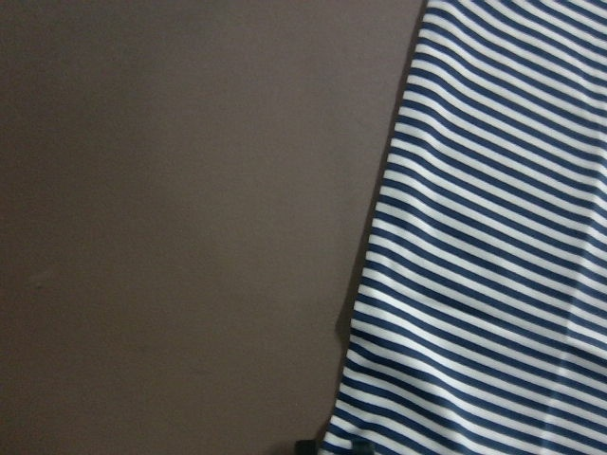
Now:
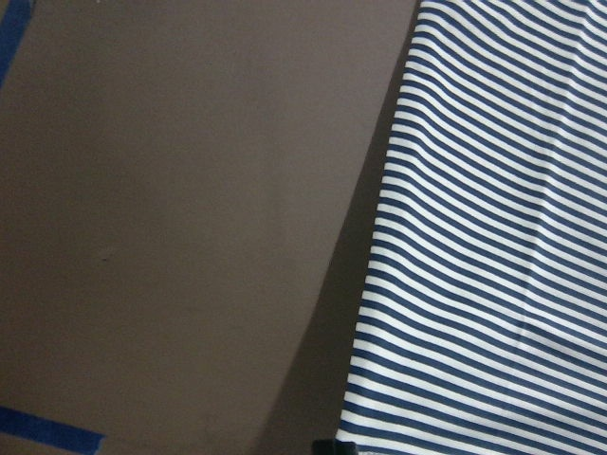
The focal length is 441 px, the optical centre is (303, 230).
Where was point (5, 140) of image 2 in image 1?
out of view
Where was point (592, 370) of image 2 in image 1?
out of view
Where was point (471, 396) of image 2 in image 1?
out of view
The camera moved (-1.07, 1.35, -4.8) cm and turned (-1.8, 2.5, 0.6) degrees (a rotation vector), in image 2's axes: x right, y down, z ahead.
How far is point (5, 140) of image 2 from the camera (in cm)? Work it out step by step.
Same point in image 1: out of view, so can't triangulate
Depth ≈ 19.7 cm
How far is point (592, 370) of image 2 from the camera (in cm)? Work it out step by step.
Same point in image 1: out of view, so can't triangulate
Depth ≈ 24.6 cm
